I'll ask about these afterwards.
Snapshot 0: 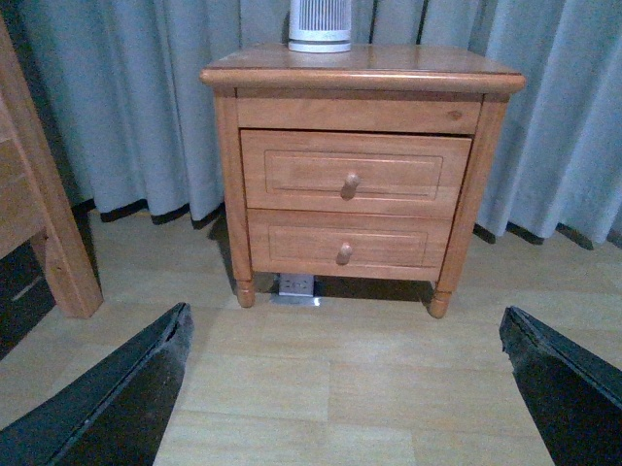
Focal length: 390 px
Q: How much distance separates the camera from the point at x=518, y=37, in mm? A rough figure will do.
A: 768 millimeters.
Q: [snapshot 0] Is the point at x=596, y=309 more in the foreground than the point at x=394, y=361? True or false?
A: False.
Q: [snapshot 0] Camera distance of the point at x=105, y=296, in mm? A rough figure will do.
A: 872 millimeters.
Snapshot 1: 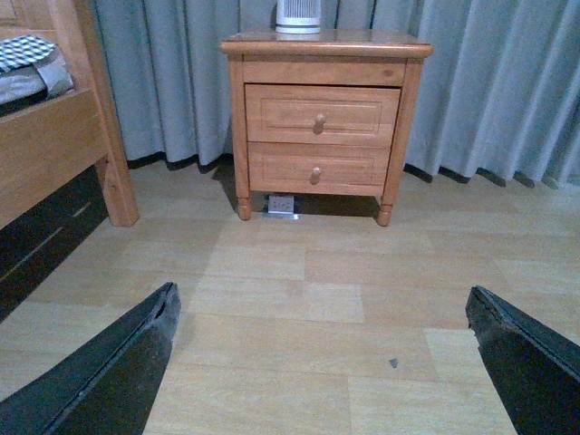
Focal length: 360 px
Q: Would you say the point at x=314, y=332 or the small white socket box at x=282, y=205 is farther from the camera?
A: The small white socket box at x=282, y=205.
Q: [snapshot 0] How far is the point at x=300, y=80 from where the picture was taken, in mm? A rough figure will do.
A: 533 millimeters.
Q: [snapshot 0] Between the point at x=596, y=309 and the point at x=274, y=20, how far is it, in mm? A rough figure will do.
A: 923 millimeters.
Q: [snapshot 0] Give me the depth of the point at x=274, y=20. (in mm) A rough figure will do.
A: 778 millimeters.
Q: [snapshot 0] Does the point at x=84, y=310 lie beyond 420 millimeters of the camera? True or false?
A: True.
